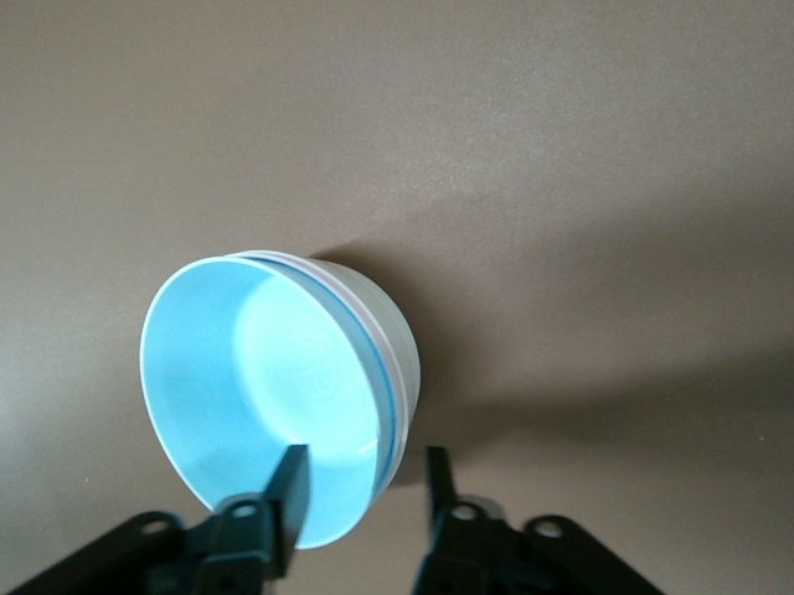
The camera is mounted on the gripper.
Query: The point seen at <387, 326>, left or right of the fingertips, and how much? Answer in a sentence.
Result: For the fingers to line up with the point seen at <387, 326>, the hand should shift 0.006 metres to the right.
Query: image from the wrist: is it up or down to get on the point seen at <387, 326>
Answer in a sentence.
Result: Judging by the wrist camera, the tool tip reaches alignment with the point seen at <387, 326> by moving up.
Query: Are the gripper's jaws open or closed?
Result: Open
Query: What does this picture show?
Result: A small stack of nested cups, the innermost light blue inside, sits on a plain brownish-grey surface near the black jaws of a gripper.
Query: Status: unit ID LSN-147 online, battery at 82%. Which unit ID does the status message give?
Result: The unit ID is LSN-147.
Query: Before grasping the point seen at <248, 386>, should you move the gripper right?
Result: Nope.
